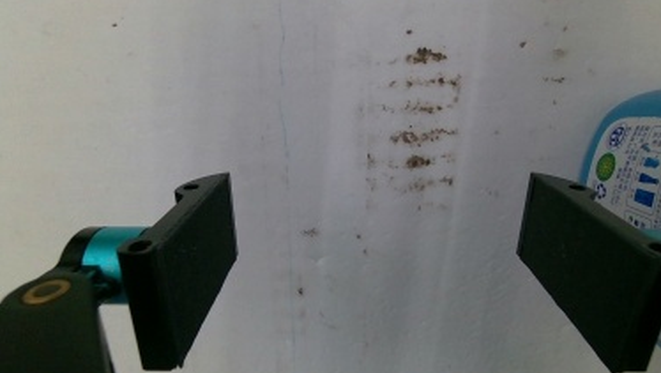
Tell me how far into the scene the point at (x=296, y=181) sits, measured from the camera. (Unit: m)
0.180 meters
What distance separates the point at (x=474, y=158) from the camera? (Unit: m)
0.166 meters
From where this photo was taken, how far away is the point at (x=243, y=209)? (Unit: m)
0.187 meters
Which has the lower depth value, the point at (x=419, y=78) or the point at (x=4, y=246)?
the point at (x=419, y=78)
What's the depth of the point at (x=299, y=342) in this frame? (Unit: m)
0.199 meters
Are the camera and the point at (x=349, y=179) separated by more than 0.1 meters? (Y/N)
Y
